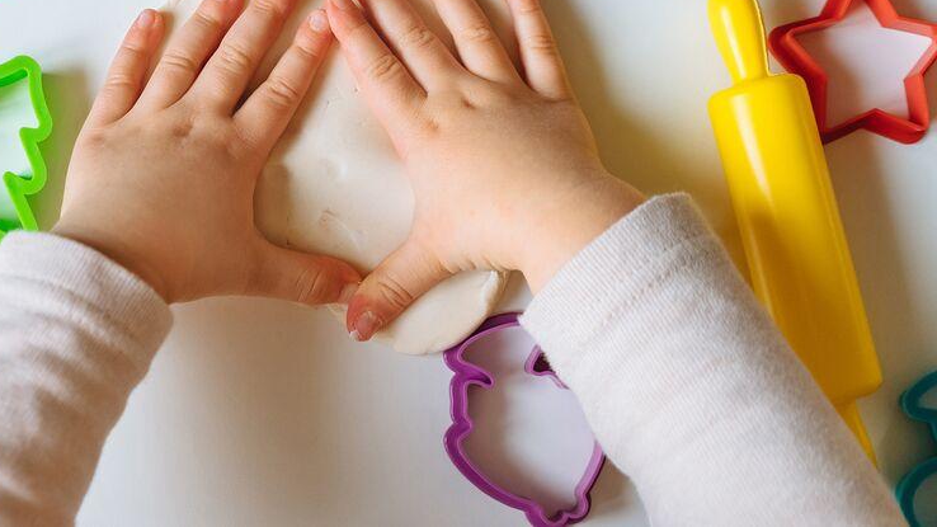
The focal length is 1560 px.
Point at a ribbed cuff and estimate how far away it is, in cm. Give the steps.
Location: (617, 271)
Edges: (532, 335), (698, 211)
Apparent size = √((698 − 532)² + (335 − 211)²) = 207 px
Physical size ≈ 5.7 cm
Distance = focal length × physical size / apparent size = 1560 × 5.7 / 207 = 43.0 cm
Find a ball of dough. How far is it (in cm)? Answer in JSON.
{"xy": [343, 133], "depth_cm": 49.0}
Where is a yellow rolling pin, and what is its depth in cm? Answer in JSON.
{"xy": [789, 208], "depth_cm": 46.5}
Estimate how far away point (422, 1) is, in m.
0.50
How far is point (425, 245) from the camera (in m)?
0.47
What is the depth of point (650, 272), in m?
0.42
